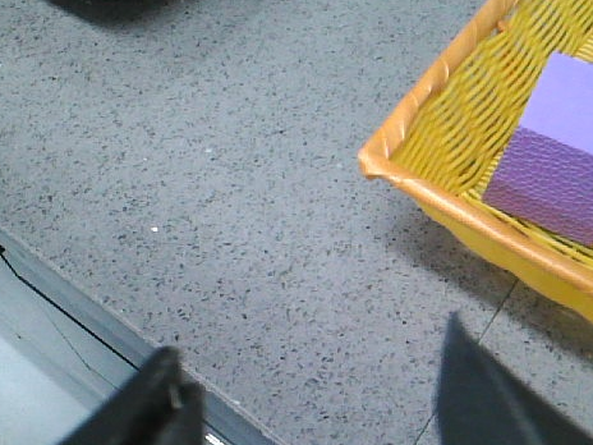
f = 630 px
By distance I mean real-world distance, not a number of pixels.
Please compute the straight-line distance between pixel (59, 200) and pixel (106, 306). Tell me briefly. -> roughly 79 mm
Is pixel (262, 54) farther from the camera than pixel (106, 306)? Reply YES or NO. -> YES
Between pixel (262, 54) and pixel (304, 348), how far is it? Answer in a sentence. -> They're about 218 mm apart.
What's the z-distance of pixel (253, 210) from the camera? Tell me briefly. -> 359 mm or so.
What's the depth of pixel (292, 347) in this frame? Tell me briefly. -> 311 mm.
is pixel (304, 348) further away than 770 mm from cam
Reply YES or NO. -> NO
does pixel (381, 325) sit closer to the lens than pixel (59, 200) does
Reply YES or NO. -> YES
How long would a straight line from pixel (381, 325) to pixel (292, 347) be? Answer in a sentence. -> I'd say 46 mm.
